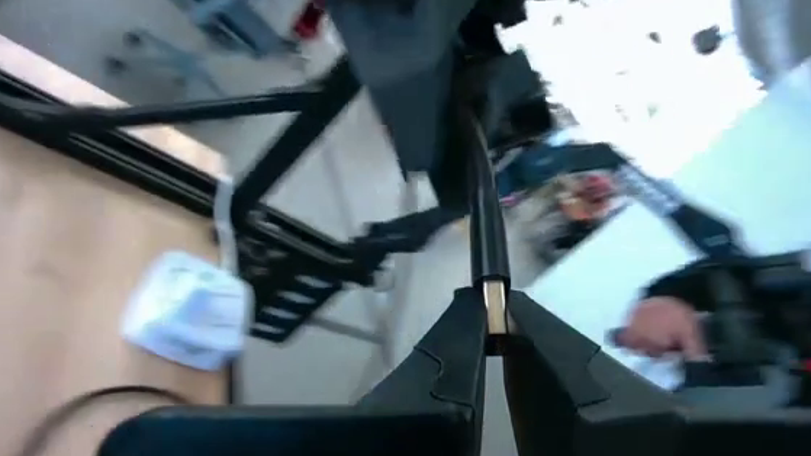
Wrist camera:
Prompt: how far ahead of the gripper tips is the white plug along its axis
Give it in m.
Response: about 0.310 m

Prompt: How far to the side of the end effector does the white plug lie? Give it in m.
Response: left: 0.261 m

